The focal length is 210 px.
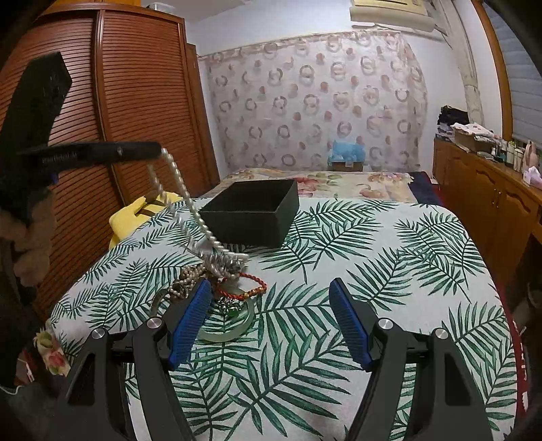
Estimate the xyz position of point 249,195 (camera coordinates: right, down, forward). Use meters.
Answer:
(-0.041, -0.065, 0.404)

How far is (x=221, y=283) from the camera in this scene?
243 millimetres

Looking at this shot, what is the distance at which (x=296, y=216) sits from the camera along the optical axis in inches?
14.22

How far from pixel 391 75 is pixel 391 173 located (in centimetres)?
113.1

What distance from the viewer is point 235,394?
0.424 feet

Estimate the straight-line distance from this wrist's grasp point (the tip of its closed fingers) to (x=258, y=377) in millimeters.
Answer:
89

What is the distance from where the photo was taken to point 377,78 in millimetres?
1412

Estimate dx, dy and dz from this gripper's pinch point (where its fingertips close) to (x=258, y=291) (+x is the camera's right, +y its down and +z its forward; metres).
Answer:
(-0.014, 0.033, 0.098)

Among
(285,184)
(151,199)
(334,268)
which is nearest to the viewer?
(334,268)

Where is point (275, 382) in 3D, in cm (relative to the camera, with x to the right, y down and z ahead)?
(0.4, 12.4, 13.6)

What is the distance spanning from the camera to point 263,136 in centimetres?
210.4

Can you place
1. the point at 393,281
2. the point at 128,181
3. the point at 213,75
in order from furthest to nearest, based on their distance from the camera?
the point at 213,75
the point at 128,181
the point at 393,281

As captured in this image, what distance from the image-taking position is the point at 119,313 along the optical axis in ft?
0.703

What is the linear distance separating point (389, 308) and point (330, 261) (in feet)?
0.319

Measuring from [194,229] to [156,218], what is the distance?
0.164 meters

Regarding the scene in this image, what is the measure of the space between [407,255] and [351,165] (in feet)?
5.810

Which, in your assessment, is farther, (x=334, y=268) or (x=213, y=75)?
(x=213, y=75)

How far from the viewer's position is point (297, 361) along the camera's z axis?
151 millimetres

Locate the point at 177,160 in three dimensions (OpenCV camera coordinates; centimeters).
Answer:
(-57.9, -42.4, 116.5)

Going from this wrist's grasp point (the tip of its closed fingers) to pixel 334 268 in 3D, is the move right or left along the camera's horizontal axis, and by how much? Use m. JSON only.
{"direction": "right", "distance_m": 0.076}

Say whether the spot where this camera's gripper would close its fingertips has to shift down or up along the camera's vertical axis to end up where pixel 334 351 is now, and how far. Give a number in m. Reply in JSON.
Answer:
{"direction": "down", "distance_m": 0.069}

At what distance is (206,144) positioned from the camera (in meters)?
1.406

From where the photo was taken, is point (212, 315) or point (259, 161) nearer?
point (212, 315)

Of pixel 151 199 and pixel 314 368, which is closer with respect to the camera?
pixel 314 368

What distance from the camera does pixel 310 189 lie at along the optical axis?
47.43 inches

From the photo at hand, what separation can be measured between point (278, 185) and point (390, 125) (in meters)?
1.936

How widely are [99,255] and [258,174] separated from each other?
1169 millimetres
